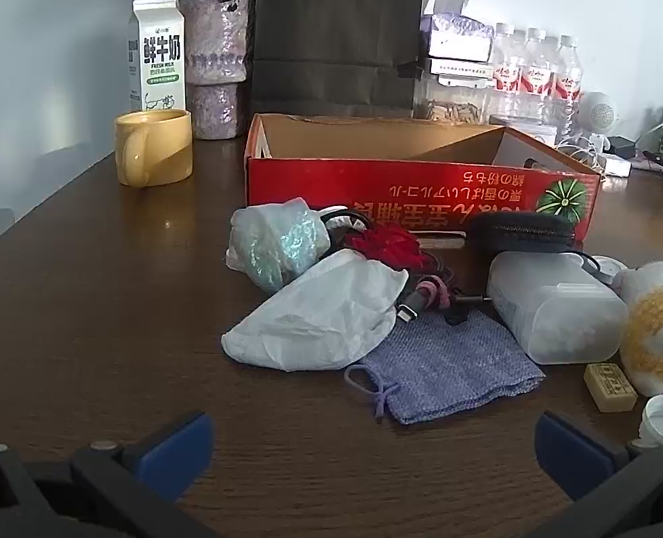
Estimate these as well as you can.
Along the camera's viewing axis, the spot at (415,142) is 62.8 cm out.
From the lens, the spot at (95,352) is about 28.0 cm away.
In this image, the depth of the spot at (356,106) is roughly 76.7 cm.
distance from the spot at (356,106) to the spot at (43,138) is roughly 63.7 cm
